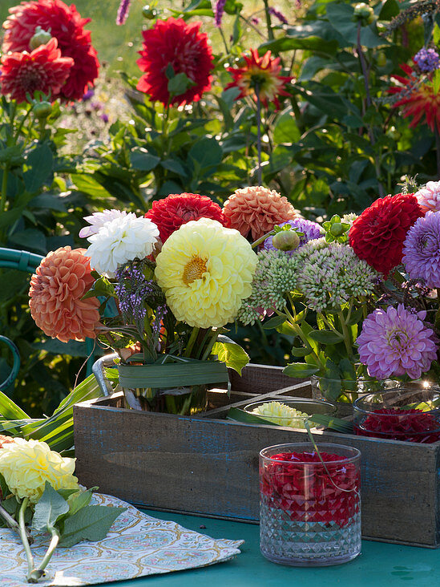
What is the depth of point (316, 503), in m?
1.818
